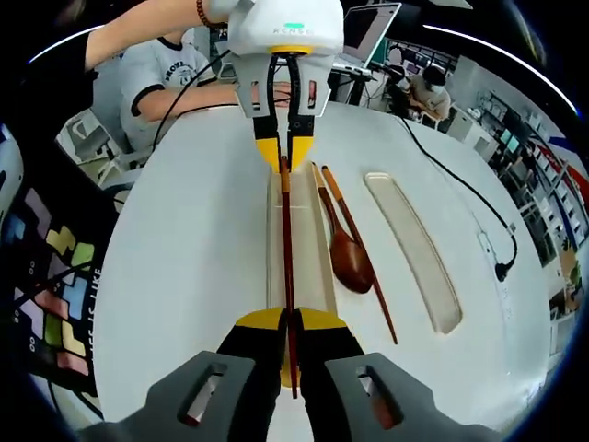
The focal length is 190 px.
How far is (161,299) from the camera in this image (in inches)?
5.39

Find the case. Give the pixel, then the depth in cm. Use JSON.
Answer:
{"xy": [315, 262], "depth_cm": 17.7}

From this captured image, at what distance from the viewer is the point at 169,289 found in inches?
5.67

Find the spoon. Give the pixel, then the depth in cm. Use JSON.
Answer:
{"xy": [350, 258], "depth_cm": 17.1}

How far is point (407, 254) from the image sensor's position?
0.638 ft

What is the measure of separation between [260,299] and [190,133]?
1.020 ft

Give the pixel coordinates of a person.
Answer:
[175, 64]

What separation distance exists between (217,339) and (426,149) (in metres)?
0.55

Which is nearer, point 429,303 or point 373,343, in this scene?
point 373,343

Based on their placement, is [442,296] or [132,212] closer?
[442,296]

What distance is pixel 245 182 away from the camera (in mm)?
231

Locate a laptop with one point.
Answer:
(368,28)

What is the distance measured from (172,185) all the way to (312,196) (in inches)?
7.18

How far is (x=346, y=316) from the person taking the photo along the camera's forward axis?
152 mm

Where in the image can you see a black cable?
(486, 202)

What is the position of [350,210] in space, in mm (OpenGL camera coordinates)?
(70, 13, -225)

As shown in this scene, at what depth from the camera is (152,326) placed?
0.12 metres

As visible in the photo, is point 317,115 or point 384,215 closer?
point 317,115

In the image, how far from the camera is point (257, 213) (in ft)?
0.68

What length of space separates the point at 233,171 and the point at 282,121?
0.17 m

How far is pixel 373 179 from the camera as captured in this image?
26.6cm

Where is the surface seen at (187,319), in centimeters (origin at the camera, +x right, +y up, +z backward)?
(-8.9, -8.4, -13.2)
